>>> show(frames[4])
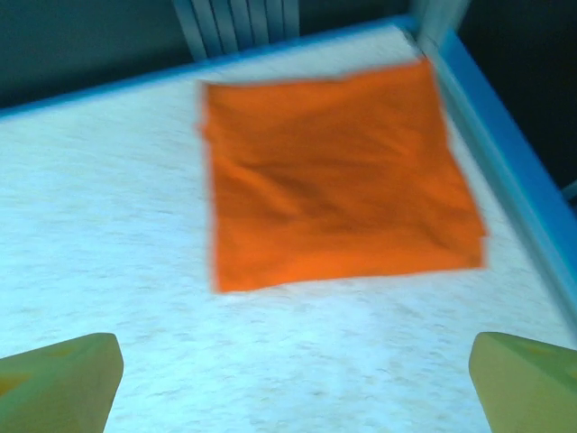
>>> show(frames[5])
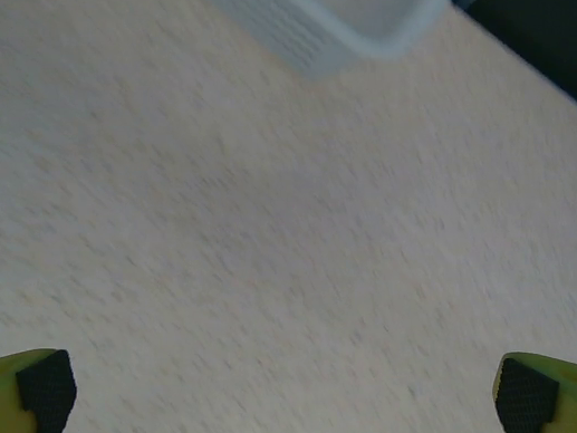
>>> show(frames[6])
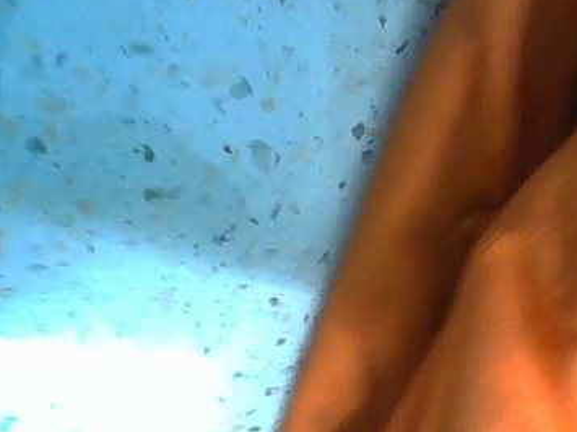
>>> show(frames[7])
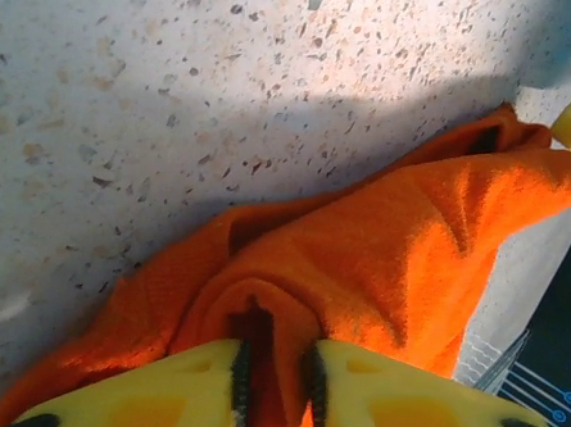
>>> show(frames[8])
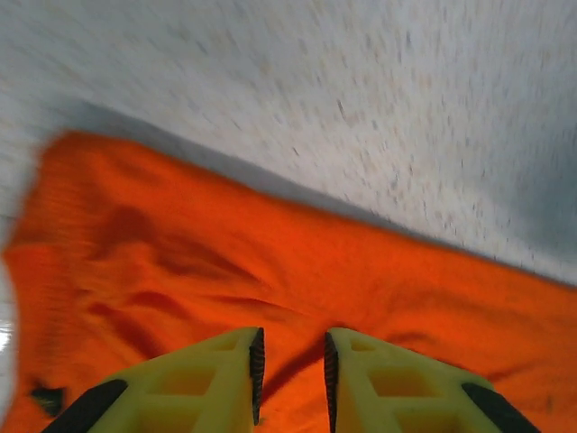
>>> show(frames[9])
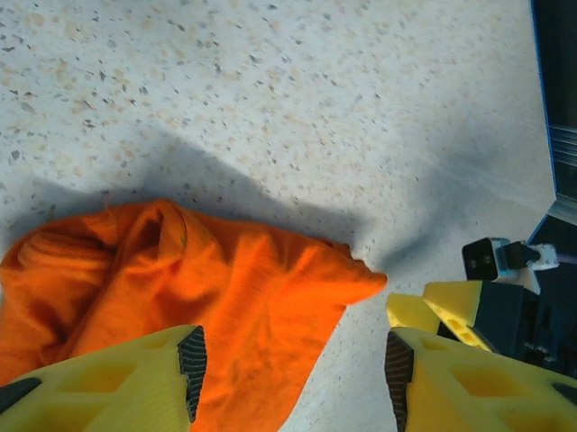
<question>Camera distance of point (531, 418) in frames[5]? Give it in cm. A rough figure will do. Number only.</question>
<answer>8</answer>
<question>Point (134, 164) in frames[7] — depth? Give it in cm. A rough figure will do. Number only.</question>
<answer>9</answer>
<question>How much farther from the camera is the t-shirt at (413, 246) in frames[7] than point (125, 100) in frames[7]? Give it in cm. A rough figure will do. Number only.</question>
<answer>4</answer>
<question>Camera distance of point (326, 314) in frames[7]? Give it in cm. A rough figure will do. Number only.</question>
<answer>10</answer>
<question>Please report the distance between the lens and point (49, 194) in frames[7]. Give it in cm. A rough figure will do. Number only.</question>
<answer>8</answer>
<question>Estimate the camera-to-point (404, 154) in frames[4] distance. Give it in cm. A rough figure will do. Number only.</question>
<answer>32</answer>
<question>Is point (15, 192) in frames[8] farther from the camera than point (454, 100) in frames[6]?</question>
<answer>Yes.</answer>
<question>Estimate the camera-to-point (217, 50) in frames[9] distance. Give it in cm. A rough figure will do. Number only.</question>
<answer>16</answer>
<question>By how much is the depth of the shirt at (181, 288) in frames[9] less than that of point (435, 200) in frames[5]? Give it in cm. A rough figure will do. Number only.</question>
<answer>25</answer>
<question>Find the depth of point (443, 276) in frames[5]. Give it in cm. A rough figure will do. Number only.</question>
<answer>39</answer>
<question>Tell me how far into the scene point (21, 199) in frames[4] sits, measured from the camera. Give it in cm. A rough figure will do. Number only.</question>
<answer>34</answer>
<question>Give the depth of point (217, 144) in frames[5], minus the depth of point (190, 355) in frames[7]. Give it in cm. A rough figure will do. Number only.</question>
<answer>27</answer>
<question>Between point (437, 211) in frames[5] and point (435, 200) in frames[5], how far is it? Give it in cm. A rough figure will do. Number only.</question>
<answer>1</answer>
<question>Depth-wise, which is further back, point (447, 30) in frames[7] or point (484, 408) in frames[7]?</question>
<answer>point (447, 30) in frames[7]</answer>
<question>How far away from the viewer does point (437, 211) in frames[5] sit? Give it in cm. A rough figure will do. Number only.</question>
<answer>41</answer>
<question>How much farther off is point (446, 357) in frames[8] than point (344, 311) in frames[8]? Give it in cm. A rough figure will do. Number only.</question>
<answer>5</answer>
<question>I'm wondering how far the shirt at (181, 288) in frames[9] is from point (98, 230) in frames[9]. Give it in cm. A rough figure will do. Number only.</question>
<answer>4</answer>
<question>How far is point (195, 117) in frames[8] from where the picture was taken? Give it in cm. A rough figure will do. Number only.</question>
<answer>17</answer>
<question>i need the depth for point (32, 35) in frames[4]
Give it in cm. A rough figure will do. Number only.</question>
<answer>33</answer>
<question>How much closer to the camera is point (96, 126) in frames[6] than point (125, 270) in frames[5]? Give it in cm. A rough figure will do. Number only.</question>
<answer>22</answer>
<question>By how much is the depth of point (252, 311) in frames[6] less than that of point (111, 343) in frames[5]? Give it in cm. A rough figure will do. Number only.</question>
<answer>18</answer>
